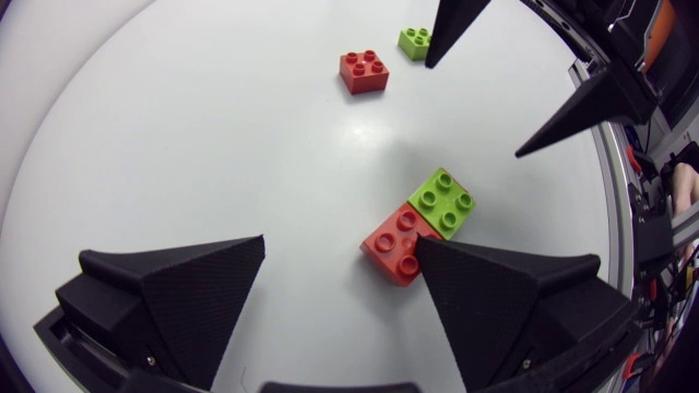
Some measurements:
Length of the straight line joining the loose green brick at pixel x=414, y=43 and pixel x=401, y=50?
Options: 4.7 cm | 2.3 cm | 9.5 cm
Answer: 2.3 cm
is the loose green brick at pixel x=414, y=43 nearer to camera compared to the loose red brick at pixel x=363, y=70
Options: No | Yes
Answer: No
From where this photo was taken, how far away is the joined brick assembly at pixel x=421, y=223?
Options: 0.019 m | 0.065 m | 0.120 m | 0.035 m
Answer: 0.120 m
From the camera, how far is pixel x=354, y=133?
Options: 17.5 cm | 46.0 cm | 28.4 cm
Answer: 17.5 cm
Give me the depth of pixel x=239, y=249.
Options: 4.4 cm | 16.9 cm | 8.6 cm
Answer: 8.6 cm
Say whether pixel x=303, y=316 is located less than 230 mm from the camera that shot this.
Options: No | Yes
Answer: Yes
